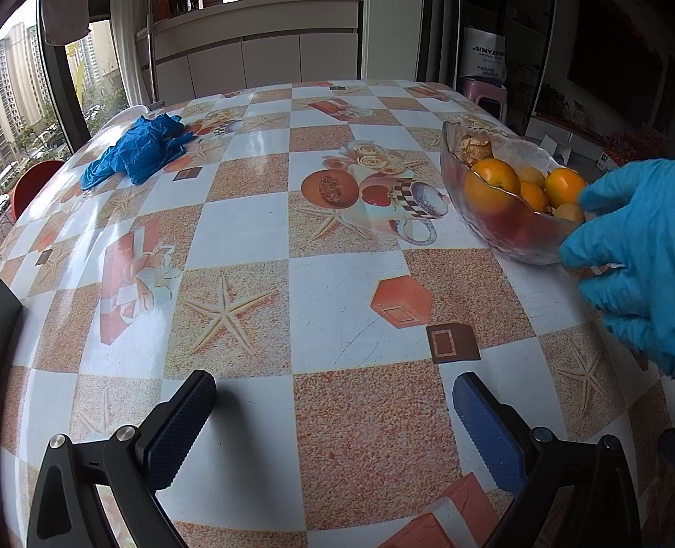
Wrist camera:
> From where this photo was taken, how far away is the spot at 405,438? Measure in cm. Just the number.
9.6
> How much distance separates the camera from the spot at 309,75? Measure in cm. Just the number.
119.6
> Of the spot at 545,318 and the spot at 415,203, which is a longer way from the camera?
spot at 415,203
> What depth does the camera see the spot at 129,420 at? Measure in cm. Just the number.
9.2
> camera to the spot at 148,181 distance pls
Measure in cm. Just the number.
21.9
